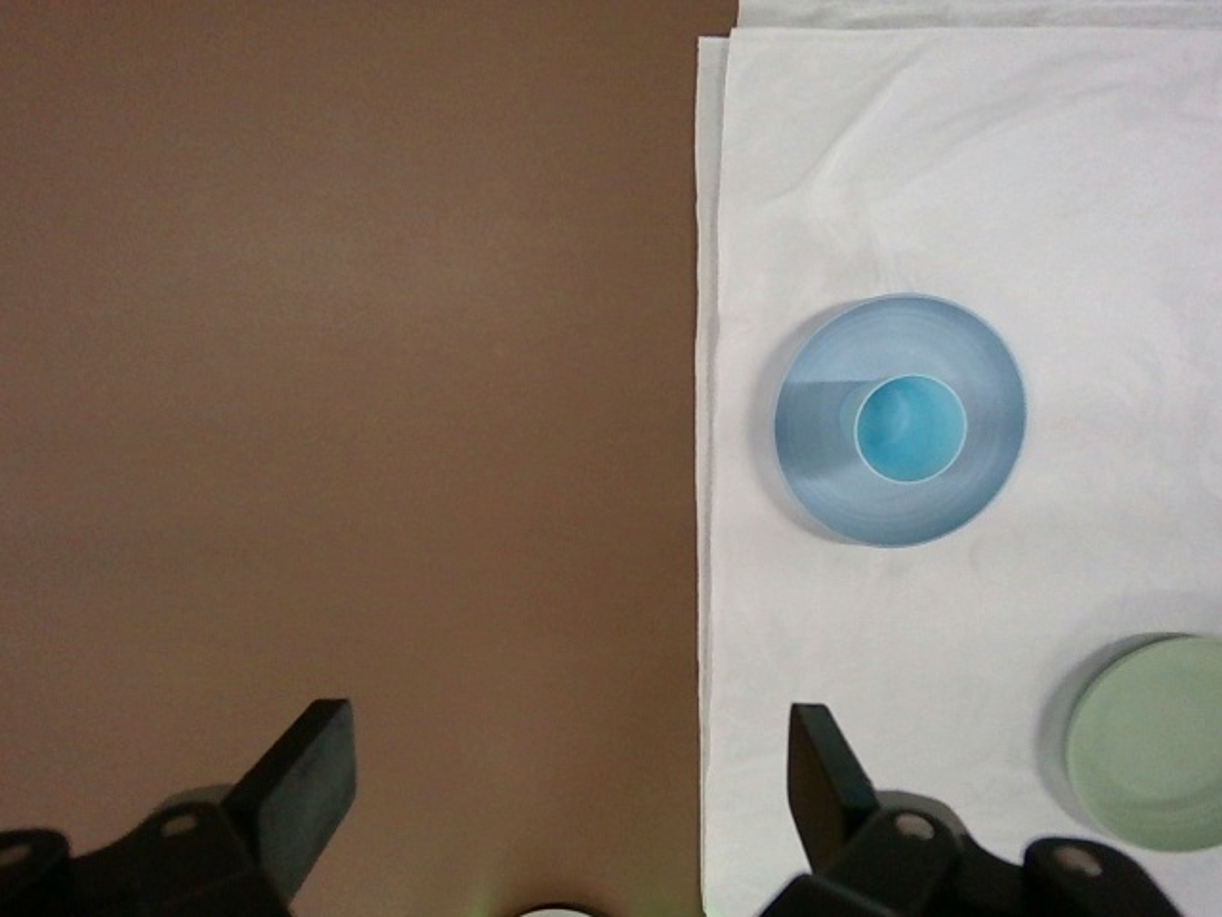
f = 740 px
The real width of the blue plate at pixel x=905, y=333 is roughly 19.4 cm.
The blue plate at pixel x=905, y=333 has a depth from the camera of 57.6 cm.
